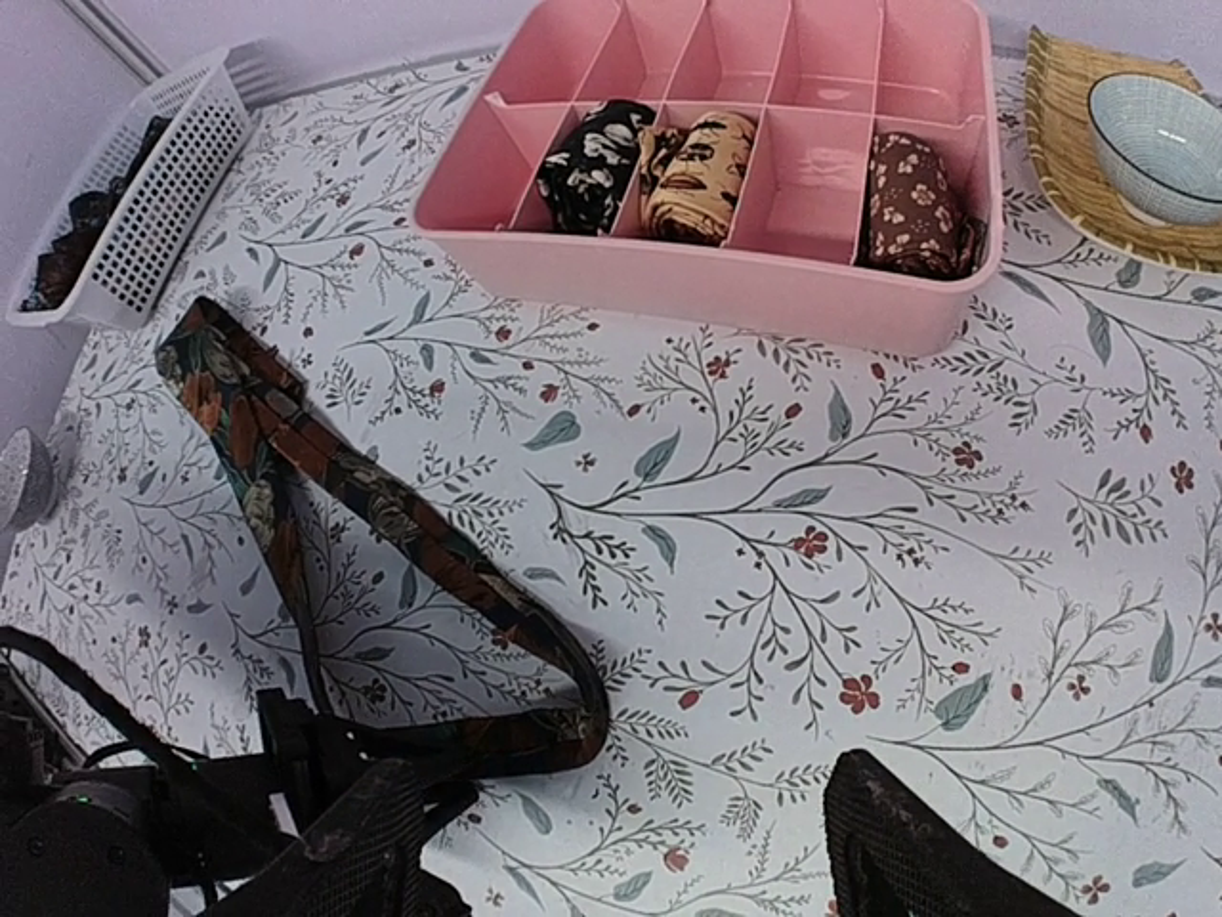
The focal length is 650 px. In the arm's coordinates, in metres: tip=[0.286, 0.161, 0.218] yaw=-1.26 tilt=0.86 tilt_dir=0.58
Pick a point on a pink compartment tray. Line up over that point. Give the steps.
Pink compartment tray: pixel (829, 71)
Going straight down, the gripper lands at: (754, 725)
Offset right in the image ≈ 0.100 m
Offset up in the image ≈ 0.390 m
Image right, in the arm's axes = (cos(yaw), sin(yaw)) = (cos(-1.26), sin(-1.26)) = (0.306, -0.952)
Image up, in the arm's axes = (-sin(yaw), cos(yaw)) = (0.952, 0.306)
Move = offset right * image right + offset up * image up = 0.100 * (0.306, -0.952) + 0.390 * (0.952, 0.306) = (0.402, 0.024) m
Goal = tip + move = (0.286, 0.161) + (0.402, 0.024) = (0.688, 0.185) m
Length of the move = sqrt(0.402^2 + 0.024^2) = 0.403 m
Lined up before moving (within 0.02 m)? 0.403 >= 0.02, so no
